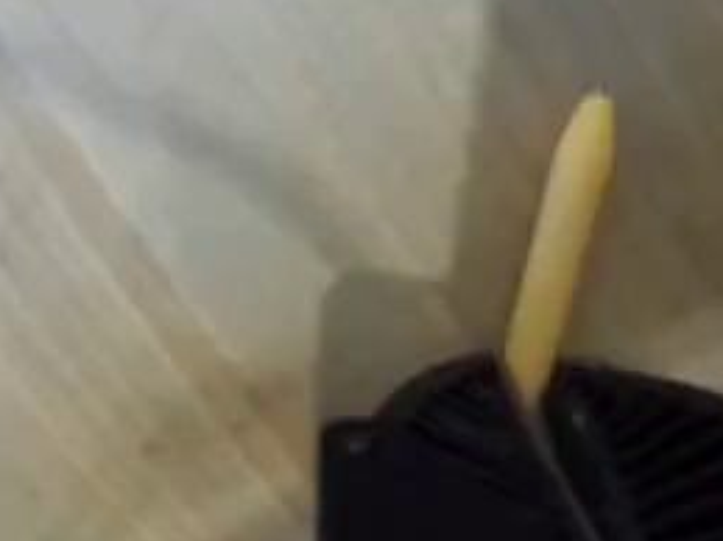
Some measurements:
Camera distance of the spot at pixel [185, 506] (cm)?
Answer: The range from the camera to the spot at pixel [185, 506] is 22.6 centimetres.
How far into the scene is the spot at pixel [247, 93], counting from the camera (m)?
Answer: Along the camera's viewing axis, the spot at pixel [247, 93] is 0.196 metres out.
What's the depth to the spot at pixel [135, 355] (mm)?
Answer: The distance between the lens and the spot at pixel [135, 355] is 213 millimetres.
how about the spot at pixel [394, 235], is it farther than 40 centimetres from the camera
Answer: no
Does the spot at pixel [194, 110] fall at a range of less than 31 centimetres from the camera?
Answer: yes
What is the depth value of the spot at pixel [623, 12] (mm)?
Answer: The spot at pixel [623, 12] lies at roughly 195 millimetres from the camera.
